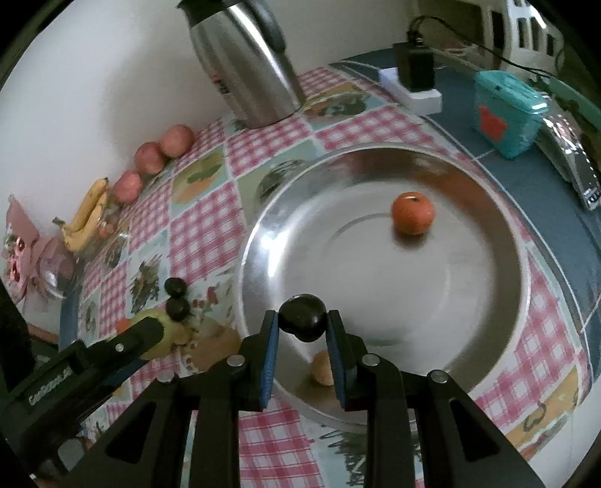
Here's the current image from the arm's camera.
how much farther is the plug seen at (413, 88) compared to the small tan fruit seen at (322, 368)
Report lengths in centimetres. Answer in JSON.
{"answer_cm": 6.2}
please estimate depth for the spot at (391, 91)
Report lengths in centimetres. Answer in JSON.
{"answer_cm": 26.0}
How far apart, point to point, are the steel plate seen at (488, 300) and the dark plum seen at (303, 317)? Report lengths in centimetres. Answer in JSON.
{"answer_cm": 14.5}
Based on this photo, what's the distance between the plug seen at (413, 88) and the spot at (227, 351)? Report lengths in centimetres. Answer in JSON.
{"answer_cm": 37.6}
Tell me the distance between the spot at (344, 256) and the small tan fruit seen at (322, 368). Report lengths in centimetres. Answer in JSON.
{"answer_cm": 9.6}
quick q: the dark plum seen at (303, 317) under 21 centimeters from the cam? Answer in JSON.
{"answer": true}
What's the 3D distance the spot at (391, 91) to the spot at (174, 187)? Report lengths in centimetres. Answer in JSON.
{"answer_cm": 39.0}
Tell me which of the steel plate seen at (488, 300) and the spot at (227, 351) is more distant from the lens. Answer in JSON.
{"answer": "spot at (227, 351)"}
